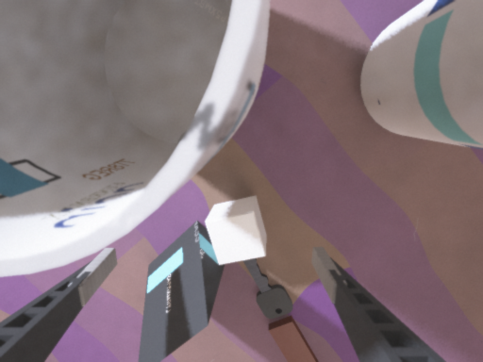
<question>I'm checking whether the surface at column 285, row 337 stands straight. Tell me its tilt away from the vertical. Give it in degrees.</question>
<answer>90°</answer>
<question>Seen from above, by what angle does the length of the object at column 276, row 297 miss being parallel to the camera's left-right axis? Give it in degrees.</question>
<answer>62°</answer>
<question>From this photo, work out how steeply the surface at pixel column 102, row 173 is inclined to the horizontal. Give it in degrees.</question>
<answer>88°</answer>
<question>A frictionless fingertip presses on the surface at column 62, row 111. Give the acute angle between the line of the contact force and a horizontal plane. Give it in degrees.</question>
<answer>4°</answer>
